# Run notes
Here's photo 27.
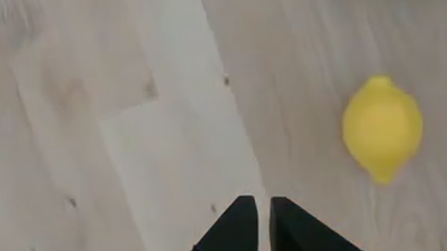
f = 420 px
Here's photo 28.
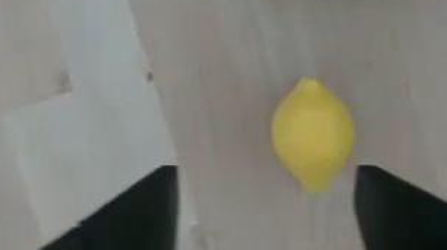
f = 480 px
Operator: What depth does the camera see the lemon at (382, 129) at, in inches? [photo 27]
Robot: Roughly 8.8 in
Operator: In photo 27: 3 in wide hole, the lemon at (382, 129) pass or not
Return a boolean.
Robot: True
